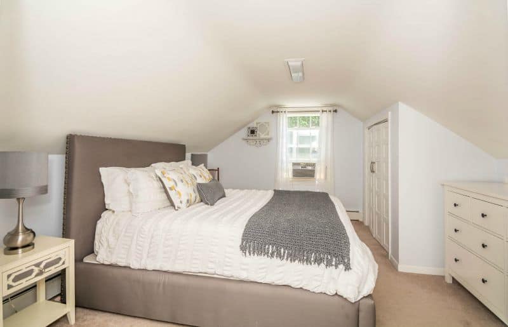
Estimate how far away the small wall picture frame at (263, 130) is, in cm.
508.4
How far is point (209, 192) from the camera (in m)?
2.537
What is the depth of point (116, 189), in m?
2.217
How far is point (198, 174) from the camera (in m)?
2.889
